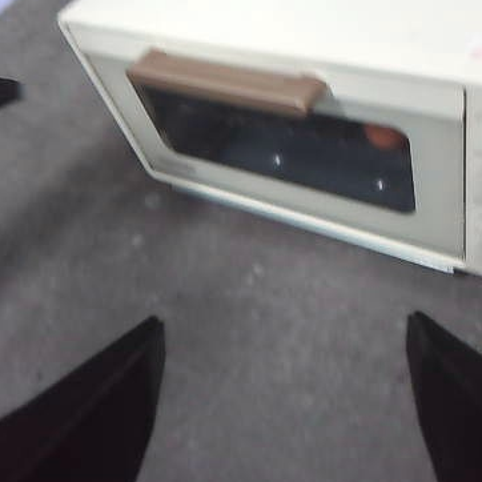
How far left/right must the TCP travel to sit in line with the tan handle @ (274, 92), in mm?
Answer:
5 to the left
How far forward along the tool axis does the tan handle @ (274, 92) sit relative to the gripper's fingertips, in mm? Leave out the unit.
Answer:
235
